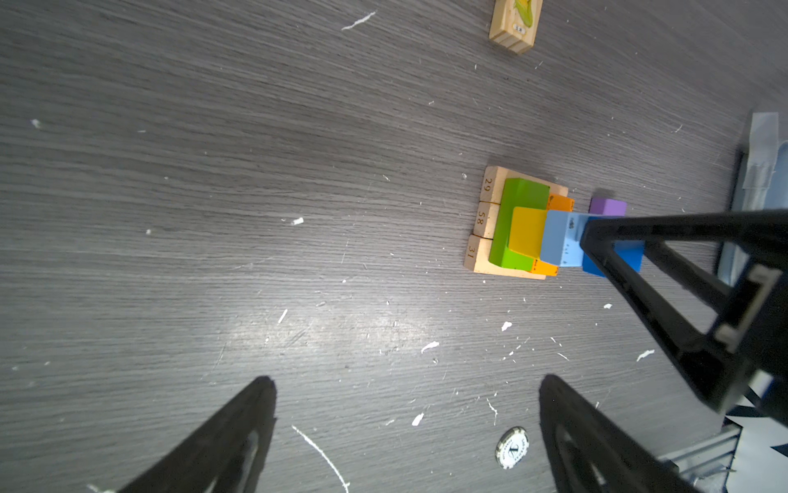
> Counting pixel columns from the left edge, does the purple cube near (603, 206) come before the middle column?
no
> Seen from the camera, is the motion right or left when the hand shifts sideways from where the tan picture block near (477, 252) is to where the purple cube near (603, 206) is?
right
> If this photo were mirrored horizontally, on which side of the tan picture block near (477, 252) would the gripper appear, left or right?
right
